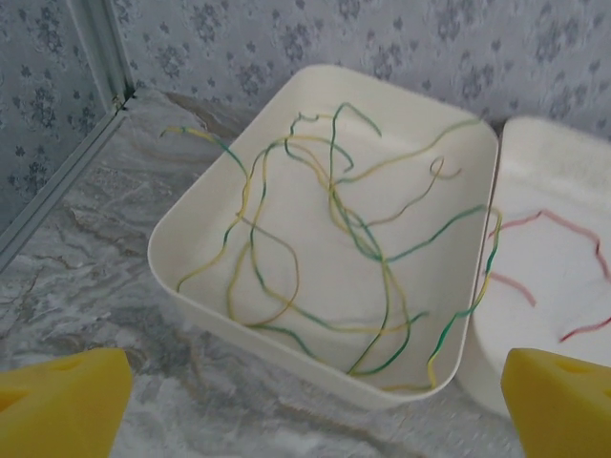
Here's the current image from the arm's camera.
1. How far would I have to move to get from the surface at column 55, row 254 to the surface at column 540, row 188 in a straight line in cm? Answer in a sentence.
My estimate is 58.4 cm.
2. What's the distance from my viewpoint to the surface at column 371, row 180 in cm? Answer in a sentence.
I'd estimate 46.6 cm.
3. Order the surface at column 540, row 188 and the surface at column 55, row 254 by distance to the camera: which is closest? Tell me briefly.
The surface at column 55, row 254, it seems.
4. Distance between the surface at column 382, row 44 and the surface at column 371, row 180 please
Use cm. Tell me briefly.
Somewhere around 16.5 cm.
